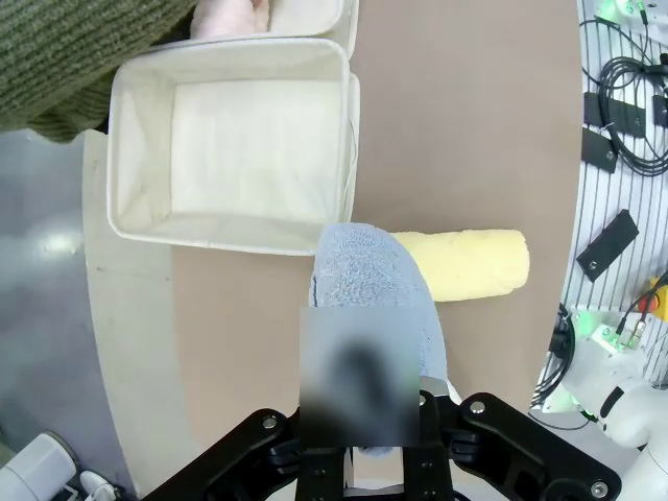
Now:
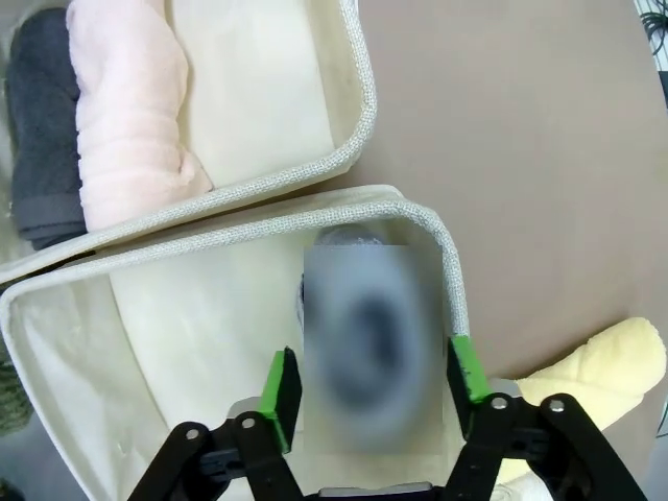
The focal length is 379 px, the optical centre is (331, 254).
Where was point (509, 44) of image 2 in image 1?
[461, 27]
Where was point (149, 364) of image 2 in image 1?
[180, 152]
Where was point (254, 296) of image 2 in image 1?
[261, 123]
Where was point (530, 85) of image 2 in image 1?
[467, 53]
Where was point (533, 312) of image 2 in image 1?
[432, 194]
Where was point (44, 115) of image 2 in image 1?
out of view
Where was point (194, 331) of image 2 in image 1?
[218, 136]
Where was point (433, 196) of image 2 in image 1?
[383, 97]
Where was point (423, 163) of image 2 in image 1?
[382, 77]
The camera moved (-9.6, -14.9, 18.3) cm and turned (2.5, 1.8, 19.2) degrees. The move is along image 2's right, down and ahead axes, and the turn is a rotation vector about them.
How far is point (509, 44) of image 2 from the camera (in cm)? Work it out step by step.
Match in image 1: (461, 27)
Lens distortion: too large to triangulate
Estimated depth ≈ 26.1 cm
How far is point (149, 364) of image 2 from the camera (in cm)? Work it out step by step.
Match in image 1: (180, 152)
Lens distortion: too large to triangulate
Estimated depth ≈ 32.1 cm
